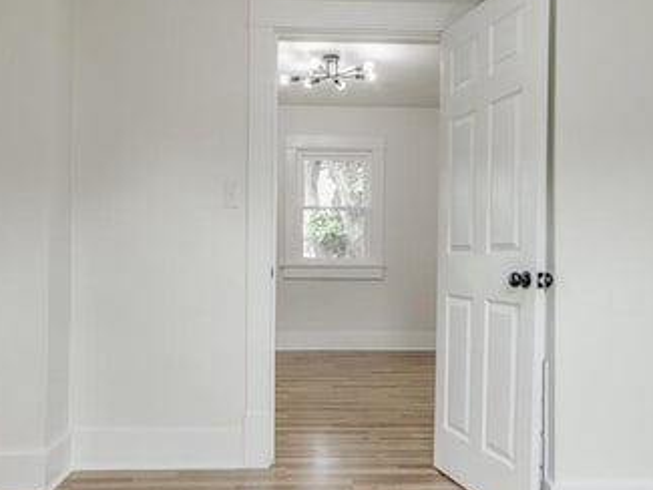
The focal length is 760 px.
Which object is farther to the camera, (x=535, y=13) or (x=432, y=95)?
(x=432, y=95)

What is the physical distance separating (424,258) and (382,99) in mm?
1591

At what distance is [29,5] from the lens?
10.1 feet

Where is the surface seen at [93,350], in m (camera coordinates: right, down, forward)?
(-1.03, 0.47, 3.42)

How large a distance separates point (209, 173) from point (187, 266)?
0.43m

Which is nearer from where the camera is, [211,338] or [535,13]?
[535,13]

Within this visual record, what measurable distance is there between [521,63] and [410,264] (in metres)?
4.84

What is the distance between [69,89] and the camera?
337cm

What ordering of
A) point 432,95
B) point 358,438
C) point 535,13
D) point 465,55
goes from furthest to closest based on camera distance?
point 432,95
point 358,438
point 465,55
point 535,13

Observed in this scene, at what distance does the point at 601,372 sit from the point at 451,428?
0.81 metres

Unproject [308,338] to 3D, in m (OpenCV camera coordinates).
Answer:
(-0.17, 0.91, 7.39)

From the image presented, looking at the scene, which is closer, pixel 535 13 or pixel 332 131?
pixel 535 13

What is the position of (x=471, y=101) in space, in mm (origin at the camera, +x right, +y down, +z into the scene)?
(589, -581, 3044)

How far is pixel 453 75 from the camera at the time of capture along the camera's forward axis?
324 cm

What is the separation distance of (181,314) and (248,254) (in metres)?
0.40

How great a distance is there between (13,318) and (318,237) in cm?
458

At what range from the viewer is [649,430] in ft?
8.54

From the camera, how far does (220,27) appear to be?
11.3ft

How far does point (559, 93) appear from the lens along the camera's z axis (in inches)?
104

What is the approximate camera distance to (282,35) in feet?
11.5

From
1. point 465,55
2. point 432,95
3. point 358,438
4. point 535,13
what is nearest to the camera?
point 535,13

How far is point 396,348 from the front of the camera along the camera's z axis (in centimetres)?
739

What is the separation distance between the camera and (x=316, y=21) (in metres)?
3.41
